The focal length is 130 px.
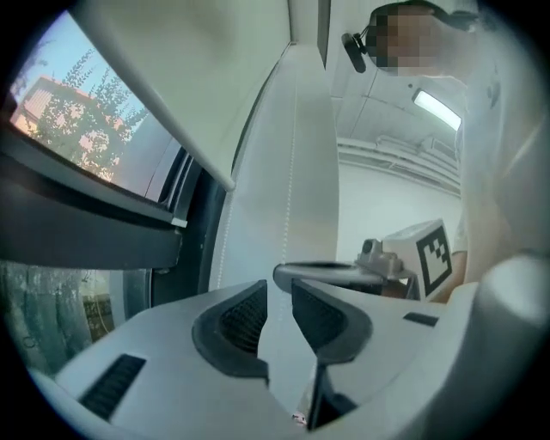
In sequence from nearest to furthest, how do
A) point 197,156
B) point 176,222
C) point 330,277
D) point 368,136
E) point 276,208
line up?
1. point 330,277
2. point 197,156
3. point 176,222
4. point 276,208
5. point 368,136

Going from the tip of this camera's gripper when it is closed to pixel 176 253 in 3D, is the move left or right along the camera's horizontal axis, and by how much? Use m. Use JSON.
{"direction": "left", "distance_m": 0.192}

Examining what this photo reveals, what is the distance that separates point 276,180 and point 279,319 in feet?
0.874

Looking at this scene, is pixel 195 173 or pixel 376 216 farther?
pixel 376 216

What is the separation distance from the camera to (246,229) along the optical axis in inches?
9.61

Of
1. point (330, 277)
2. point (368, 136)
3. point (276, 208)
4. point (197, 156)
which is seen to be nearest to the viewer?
point (330, 277)

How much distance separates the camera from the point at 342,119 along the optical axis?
1380mm

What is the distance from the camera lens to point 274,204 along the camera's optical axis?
0.246 m

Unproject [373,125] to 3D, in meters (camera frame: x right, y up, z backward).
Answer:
(1.338, 1.297, -1.306)

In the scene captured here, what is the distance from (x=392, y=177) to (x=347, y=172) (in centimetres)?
87.8

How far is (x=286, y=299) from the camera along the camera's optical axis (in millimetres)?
206

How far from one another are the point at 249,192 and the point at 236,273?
0.528 feet

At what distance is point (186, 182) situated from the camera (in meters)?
0.194

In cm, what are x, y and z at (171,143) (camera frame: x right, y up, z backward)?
(-21.9, 15.7, -20.5)

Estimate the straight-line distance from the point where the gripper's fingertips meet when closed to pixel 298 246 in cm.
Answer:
11.6

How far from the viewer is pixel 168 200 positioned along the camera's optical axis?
0.599 ft

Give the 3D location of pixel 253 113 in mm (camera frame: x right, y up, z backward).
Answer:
(-65, 309, -314)

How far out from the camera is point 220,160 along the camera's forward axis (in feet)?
0.594

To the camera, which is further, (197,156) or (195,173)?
(195,173)

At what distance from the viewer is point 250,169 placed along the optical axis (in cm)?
27.2

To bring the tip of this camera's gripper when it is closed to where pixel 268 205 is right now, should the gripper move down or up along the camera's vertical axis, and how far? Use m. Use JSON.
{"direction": "up", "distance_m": 0.079}

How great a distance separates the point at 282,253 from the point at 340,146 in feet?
6.128

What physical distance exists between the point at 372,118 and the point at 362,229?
1524mm

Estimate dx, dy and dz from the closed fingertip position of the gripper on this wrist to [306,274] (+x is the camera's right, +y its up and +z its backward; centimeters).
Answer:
(1.9, 0.3, -0.1)

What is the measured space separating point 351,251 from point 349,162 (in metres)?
1.311

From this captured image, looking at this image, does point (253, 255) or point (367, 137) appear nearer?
point (253, 255)

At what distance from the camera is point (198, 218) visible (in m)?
0.220
